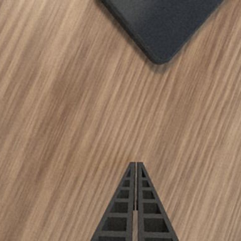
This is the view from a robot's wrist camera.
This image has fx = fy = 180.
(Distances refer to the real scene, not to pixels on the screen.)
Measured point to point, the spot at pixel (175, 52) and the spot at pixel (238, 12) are 7.8 cm apart.
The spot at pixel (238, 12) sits 14.2 cm from the camera.
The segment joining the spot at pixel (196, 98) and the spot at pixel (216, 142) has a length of 4.3 cm.
